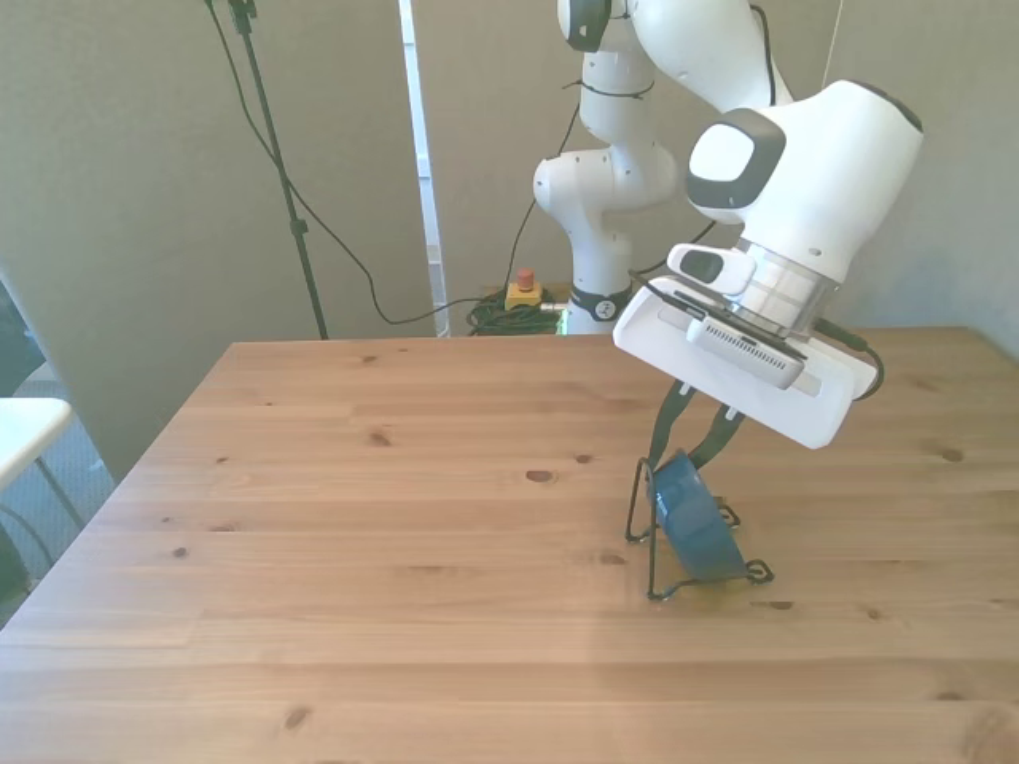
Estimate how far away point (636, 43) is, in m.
0.793
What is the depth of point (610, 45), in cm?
79.8
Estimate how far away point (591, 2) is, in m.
0.743
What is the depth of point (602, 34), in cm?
77.6
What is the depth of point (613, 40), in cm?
78.8
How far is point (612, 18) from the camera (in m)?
0.759
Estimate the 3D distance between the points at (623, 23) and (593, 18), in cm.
3.9
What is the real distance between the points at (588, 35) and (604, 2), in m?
0.048
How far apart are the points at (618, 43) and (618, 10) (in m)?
0.048
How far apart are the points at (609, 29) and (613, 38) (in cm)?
1.6
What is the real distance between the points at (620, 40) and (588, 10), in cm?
6.1
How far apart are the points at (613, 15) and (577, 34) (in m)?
0.050
